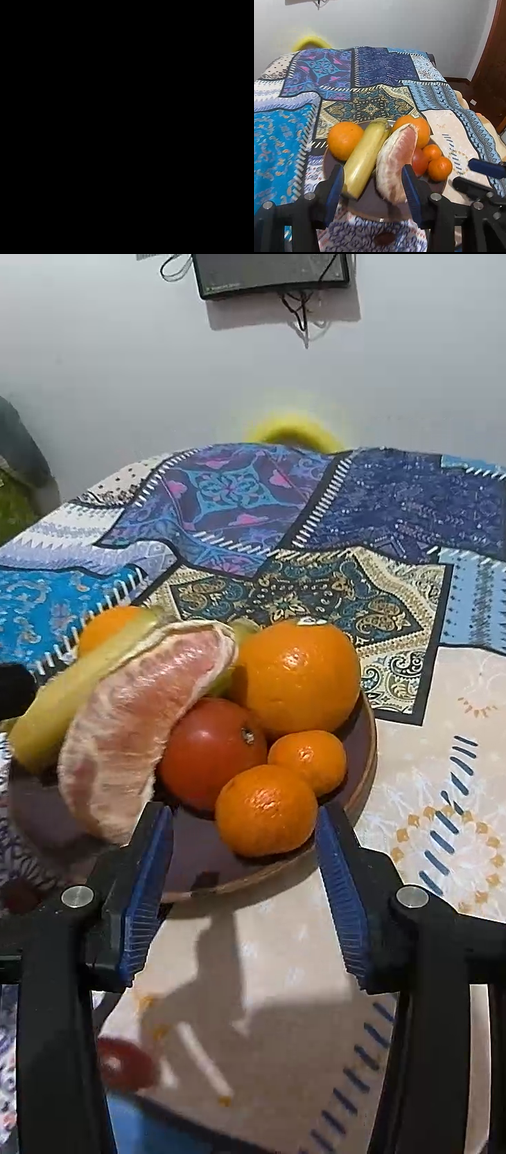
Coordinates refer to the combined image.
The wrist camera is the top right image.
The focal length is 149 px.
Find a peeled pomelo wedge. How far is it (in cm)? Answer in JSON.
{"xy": [395, 160], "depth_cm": 17.0}
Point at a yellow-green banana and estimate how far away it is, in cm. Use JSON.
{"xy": [364, 157], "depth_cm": 17.5}
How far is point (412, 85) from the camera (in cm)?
41.7
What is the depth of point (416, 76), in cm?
44.8
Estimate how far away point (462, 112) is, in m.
0.342
